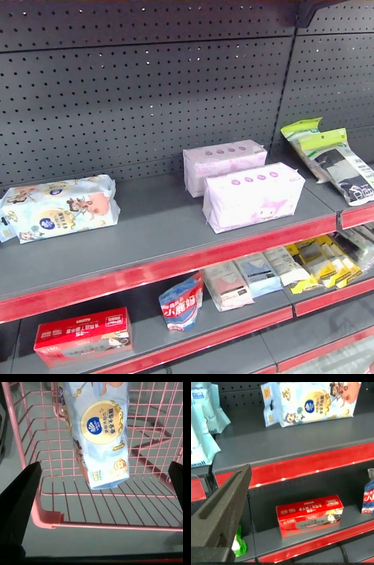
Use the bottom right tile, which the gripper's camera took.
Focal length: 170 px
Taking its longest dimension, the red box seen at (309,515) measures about 23.8cm.
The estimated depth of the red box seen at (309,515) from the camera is 59.4cm.
